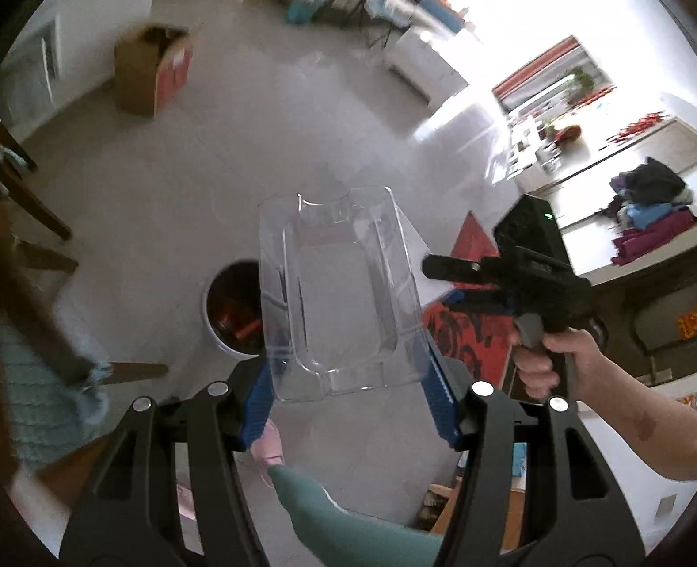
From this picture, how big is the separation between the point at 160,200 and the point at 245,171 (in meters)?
0.31

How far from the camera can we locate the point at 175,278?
651 mm

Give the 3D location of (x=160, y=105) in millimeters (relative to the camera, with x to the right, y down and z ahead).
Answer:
(-732, -677, 692)

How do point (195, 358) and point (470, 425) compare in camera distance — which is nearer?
point (470, 425)

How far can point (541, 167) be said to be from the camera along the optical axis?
2.38 m

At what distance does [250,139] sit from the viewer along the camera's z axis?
0.87 meters

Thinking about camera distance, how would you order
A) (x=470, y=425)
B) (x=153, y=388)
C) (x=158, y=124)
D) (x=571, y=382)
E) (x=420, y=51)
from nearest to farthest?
1. (x=470, y=425)
2. (x=571, y=382)
3. (x=153, y=388)
4. (x=158, y=124)
5. (x=420, y=51)

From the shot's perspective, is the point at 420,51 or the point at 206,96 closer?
the point at 206,96

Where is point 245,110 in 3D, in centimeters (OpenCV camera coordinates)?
(-42.3, -69.7, 88.7)

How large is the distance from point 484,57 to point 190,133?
4.19m

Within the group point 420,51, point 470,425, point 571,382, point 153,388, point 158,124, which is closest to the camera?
point 470,425

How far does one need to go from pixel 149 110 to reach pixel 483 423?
1199mm

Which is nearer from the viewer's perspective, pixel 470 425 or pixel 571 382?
pixel 470 425

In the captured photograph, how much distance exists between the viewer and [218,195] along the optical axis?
2.519 ft

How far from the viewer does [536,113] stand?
2953mm

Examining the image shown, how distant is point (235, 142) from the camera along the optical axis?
0.84 m

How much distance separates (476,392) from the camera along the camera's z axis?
0.07m

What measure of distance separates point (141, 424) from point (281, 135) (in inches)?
43.80

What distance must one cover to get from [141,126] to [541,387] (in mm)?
1226

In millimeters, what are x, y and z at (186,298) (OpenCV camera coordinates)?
(-444, 44, 656)

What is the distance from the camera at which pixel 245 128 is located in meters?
0.87

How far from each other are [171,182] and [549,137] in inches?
173.47

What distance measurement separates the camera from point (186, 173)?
2.371ft
